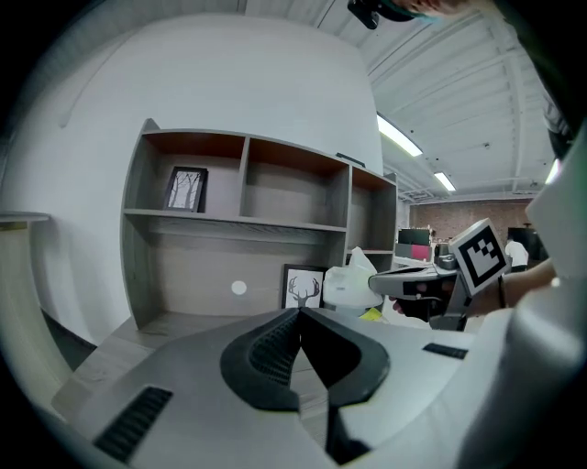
> Depth comparison between point (231,292) and point (346,269): which is farther?
point (231,292)
> Which sits in front relative to the camera, point (180,223) or the pack at (353,283)?
pack at (353,283)
> Is point (184,250) more in the foreground than point (343,123)?
yes
> what's the real distance the pack at (353,283) to point (346,269)
Measure in m.
0.026
> Depth-wise, which is further back, point (203,292) or point (405,182)?
point (405,182)
